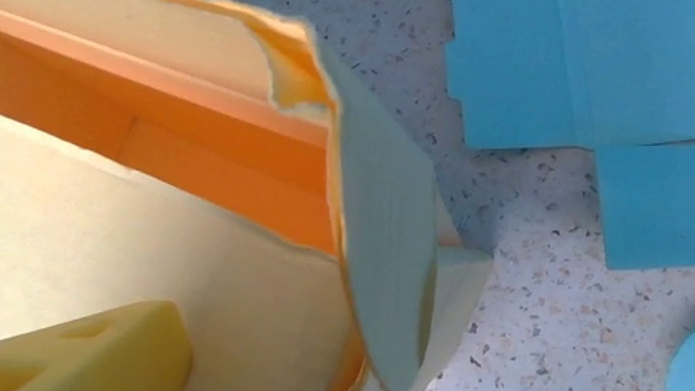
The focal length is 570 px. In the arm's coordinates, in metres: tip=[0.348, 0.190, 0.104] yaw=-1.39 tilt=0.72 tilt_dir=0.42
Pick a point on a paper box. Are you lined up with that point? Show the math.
Paper box: pixel (171, 145)
Spot straight below the gripper: (500, 295)
Offset right in the picture ≈ -0.112 m
Offset up in the picture ≈ 0.051 m
Picture right, in the arm's axes = (cos(yaw), sin(yaw)) = (cos(-1.39), sin(-1.39)) = (0.180, -0.984)
Picture up, in the arm's axes = (-sin(yaw), cos(yaw)) = (0.984, 0.180)
Move = offset right × picture right + offset up × picture up = -0.112 × (0.180, -0.984) + 0.051 × (0.984, 0.180) = (0.030, 0.119) m
Target = tip + move = (0.348, 0.190) + (0.030, 0.119) = (0.378, 0.309) m
Distance to move = √(0.030² + 0.119²) = 0.123 m
Lined up (within 0.02 m)? 0.123 ≥ 0.02, so no
